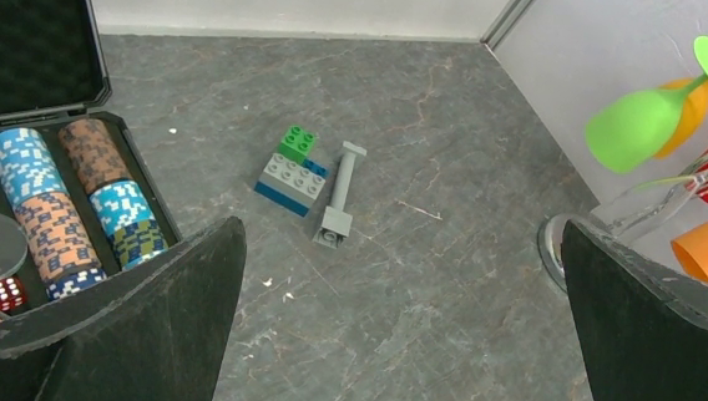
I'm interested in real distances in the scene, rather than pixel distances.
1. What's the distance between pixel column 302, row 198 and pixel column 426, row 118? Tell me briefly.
Estimated: 298 millimetres.
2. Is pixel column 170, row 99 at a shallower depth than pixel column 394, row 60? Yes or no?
Yes.
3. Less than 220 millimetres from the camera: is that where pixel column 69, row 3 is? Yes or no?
No.
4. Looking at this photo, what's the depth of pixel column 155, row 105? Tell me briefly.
Somewhere near 623 millimetres.
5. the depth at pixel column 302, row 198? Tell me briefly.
Approximately 596 millimetres.
